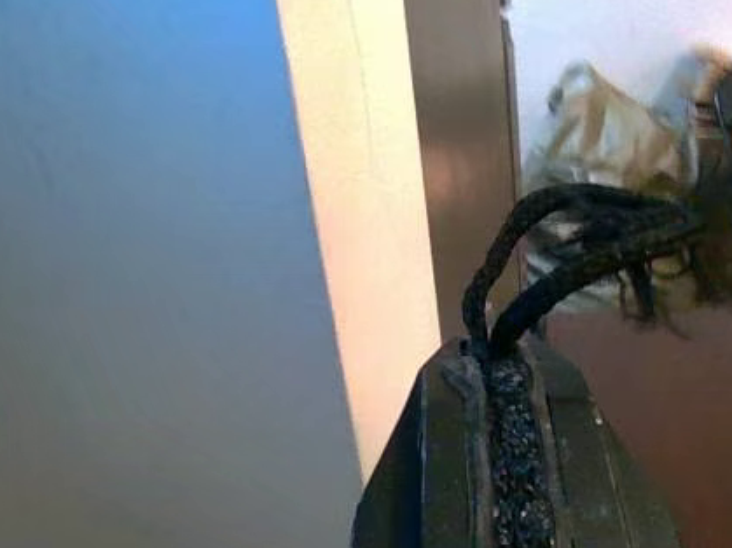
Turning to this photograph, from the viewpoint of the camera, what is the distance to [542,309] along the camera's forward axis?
0.091 m

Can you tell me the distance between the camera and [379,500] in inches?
2.95

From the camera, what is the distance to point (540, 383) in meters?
0.085

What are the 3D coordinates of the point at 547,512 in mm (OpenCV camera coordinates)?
(18, 24, 70)

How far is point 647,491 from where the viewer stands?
73 millimetres

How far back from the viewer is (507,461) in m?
0.075

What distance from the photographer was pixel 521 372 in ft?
0.286

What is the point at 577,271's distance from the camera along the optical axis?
9.1 centimetres

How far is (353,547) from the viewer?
7.2 centimetres

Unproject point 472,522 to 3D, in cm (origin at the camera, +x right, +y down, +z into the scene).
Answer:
(1.1, 2.5, 7.0)

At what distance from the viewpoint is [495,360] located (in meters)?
0.090
